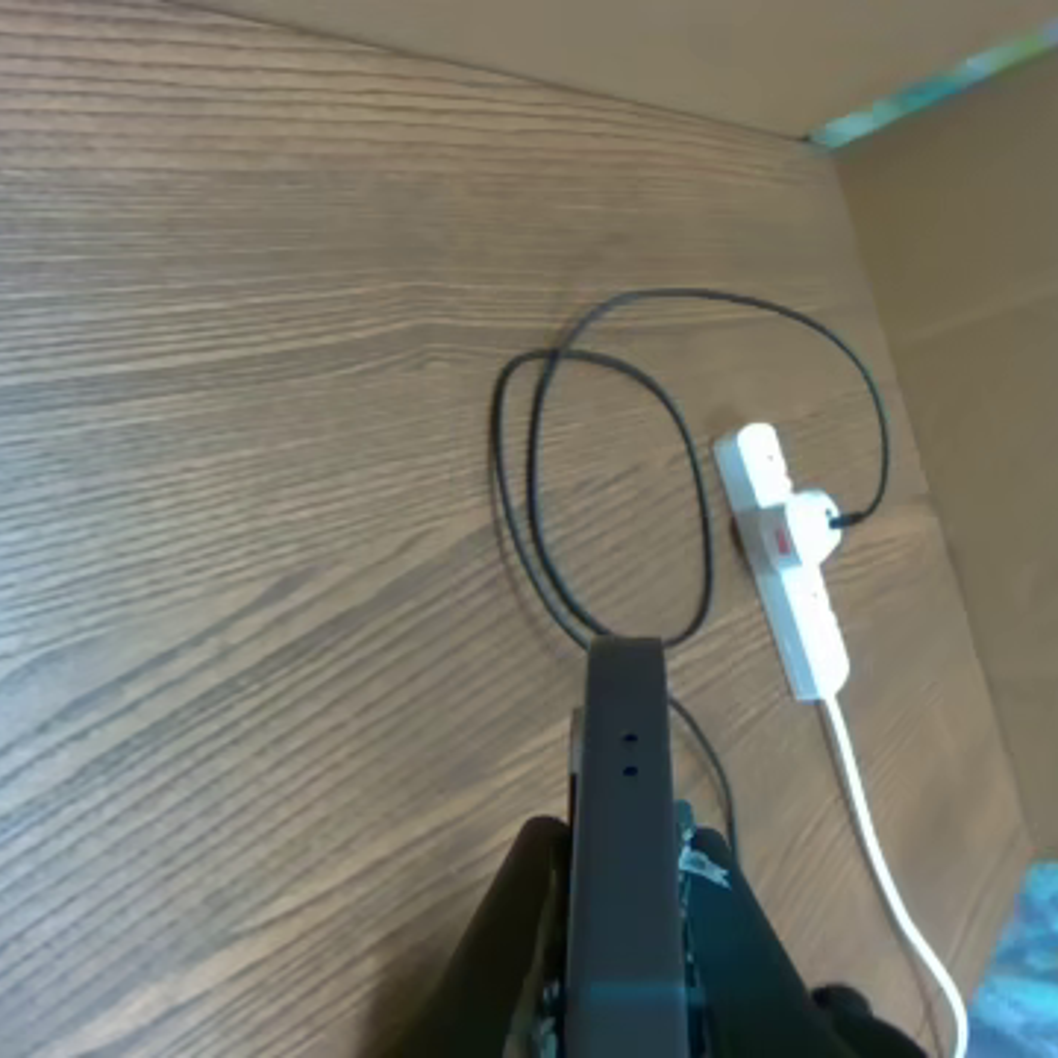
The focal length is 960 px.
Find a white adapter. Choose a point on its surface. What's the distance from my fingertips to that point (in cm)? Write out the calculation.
Where the fingertips would meet: pixel (631, 868), depth ≈ 9.5 cm
White adapter: pixel (786, 518), depth ≈ 66.9 cm
Ahead = object depth − fingertip depth = 66.9 − 9.5 = 57.4 cm
Right of the fingertips ≈ 10.2 cm
Down from the fingertips ≈ -4.2 cm
Distance = √(ahead² + right² + down²) = √(57.4² + 10.2² + (-4.2)²) = 58.5 cm
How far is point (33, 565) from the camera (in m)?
0.328
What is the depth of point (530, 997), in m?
0.064
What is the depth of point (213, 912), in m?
0.351
